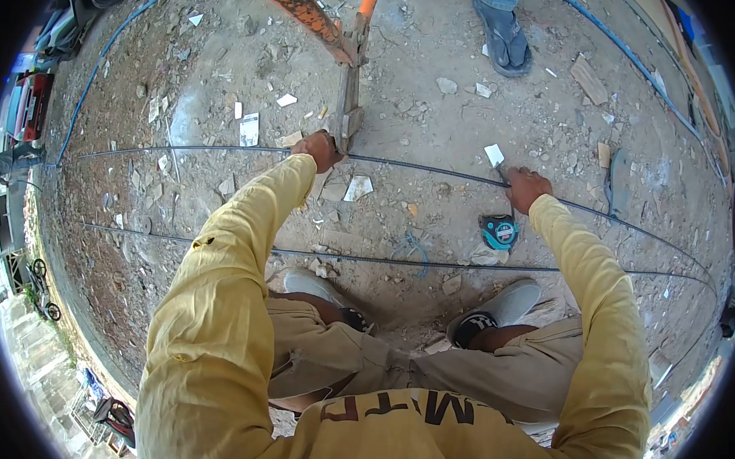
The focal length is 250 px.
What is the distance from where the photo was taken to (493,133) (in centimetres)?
49.4

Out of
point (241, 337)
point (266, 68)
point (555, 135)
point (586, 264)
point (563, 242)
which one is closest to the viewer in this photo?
point (241, 337)

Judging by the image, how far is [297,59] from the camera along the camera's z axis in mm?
525

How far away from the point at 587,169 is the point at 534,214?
0.35 m

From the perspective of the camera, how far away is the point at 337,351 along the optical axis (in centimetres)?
29.6

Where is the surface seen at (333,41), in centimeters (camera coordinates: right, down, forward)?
(-4.6, -25.6, 27.0)

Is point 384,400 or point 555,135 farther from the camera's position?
point 555,135

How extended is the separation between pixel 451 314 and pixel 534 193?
36.9cm

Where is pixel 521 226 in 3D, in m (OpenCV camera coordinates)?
(0.369, -0.004, 0.524)

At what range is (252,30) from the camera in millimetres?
499

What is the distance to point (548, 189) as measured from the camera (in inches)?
15.43

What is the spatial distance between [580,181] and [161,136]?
4.344ft

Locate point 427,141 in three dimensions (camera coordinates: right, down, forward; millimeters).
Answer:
(134, -194, 524)

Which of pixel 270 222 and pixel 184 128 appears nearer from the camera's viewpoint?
pixel 270 222

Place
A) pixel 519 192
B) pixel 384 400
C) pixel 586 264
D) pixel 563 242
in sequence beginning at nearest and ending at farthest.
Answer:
pixel 384 400, pixel 586 264, pixel 563 242, pixel 519 192

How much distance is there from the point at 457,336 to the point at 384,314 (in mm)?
195

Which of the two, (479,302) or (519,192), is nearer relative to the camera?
(519,192)

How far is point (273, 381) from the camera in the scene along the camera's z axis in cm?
21.0

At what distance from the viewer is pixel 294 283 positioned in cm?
59.0

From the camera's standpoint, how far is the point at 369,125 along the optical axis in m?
0.54

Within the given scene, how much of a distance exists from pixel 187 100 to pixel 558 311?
130.7 centimetres

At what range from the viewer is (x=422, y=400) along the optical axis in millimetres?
212

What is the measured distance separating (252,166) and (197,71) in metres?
0.42
